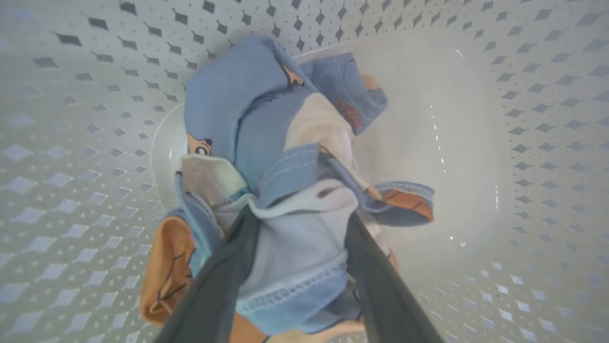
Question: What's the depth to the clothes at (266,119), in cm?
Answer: about 10.2 cm

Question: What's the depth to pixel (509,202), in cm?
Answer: about 15.4 cm

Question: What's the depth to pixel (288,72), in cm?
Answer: about 10.9 cm

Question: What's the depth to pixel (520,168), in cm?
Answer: about 14.5 cm

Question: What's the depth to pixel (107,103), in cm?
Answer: about 10.0 cm

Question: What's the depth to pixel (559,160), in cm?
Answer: about 12.6 cm

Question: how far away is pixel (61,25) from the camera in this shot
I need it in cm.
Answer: about 6.4 cm

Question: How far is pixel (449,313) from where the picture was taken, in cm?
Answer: about 15.2 cm

